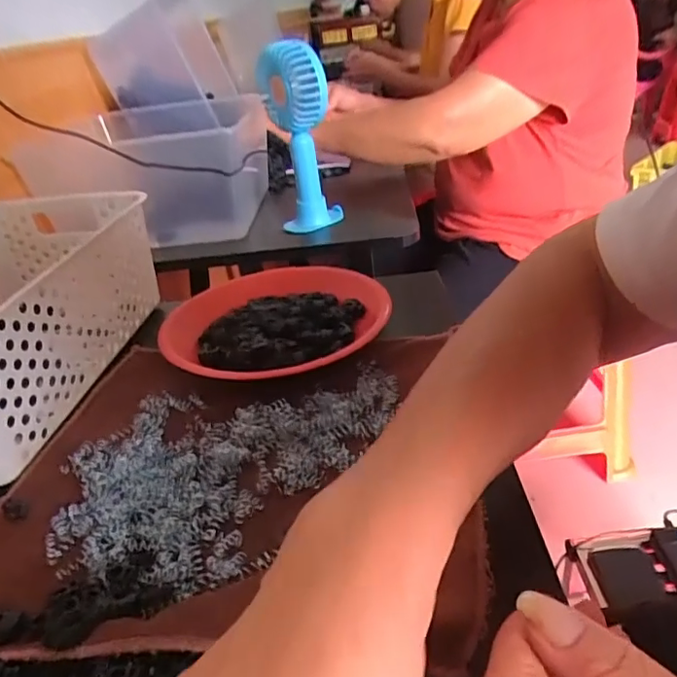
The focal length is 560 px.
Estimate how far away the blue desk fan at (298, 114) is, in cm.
73.9
